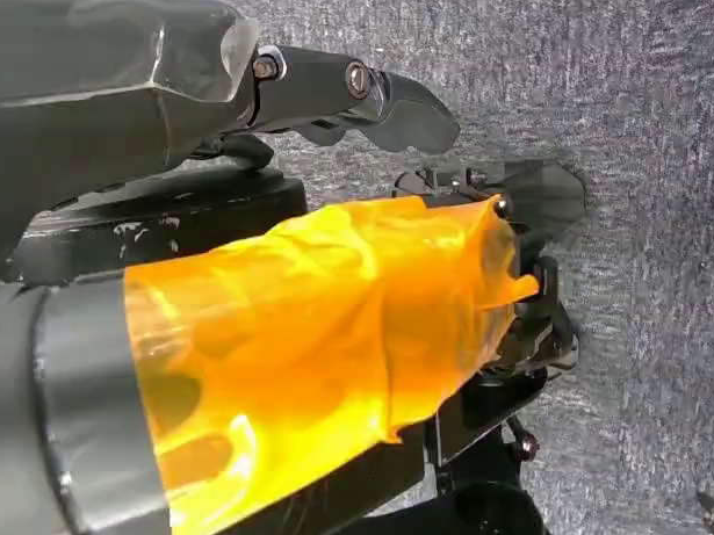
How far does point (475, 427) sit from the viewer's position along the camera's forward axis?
0.667 ft

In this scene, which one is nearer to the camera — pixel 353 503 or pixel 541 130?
pixel 353 503

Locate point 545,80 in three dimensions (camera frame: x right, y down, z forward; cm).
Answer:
(18.5, -18.4, 50.4)

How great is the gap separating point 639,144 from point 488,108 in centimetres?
14.8

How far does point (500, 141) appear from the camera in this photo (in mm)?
541

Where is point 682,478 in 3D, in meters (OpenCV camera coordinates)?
(0.361, 0.235, 0.565)

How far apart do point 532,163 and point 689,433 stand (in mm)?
335

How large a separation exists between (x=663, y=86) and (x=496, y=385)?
0.39 meters

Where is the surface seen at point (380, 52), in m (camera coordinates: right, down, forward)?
(0.026, -0.244, 0.573)

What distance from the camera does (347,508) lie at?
167 mm

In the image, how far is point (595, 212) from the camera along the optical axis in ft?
1.70

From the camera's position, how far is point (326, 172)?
657 millimetres

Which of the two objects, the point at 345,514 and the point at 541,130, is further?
the point at 541,130

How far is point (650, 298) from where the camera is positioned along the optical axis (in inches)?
20.43

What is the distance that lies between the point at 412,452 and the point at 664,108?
43.6 cm

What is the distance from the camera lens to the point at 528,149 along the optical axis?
53.0cm

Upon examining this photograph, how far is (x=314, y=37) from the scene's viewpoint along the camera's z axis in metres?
0.60

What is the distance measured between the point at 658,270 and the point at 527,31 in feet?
0.88

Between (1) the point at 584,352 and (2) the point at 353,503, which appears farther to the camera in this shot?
(1) the point at 584,352

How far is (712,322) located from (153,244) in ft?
1.80

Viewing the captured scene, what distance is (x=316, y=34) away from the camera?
602mm
